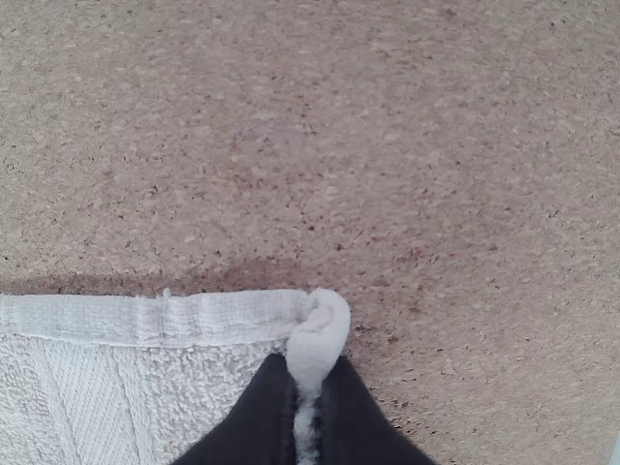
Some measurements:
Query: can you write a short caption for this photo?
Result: a dark gripper pinches the corner of a white cloth over a speckled brown surface.
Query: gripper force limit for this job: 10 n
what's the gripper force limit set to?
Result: the gripper force limit is set to 10 n.
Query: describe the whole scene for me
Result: a white terry cloth lies at the lower left on a brown, speckled surface that looks like cork. two dark gripper fingers at the bottom are pinching its corner, which is bunched up between them. there are some darker reddish stains on the surface near the cloth's edge.
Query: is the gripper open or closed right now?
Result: closed on some fabric
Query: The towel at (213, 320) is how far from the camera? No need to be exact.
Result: 10 centimeters.
